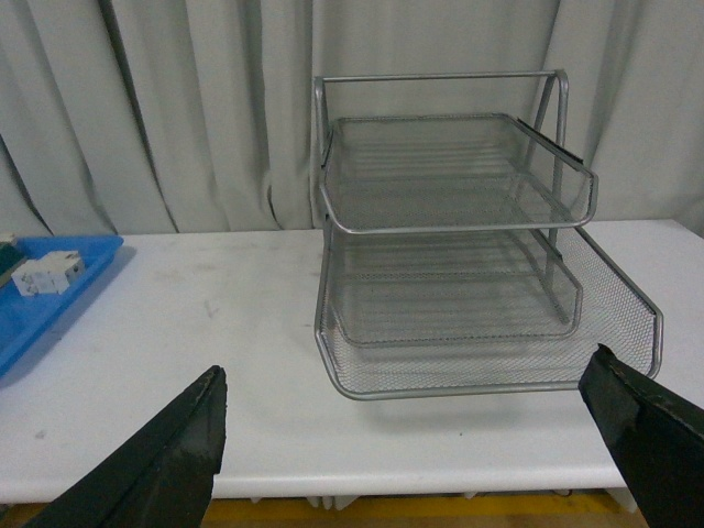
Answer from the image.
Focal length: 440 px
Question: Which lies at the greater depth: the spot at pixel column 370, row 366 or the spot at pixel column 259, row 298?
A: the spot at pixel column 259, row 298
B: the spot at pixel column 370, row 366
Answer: A

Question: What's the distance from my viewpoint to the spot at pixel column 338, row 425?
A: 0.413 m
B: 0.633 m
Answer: A

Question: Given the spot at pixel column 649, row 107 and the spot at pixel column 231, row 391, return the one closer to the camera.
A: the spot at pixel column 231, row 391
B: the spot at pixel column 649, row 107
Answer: A

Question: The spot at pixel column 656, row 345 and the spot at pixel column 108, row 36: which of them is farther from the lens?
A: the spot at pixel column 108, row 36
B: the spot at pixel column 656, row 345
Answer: A

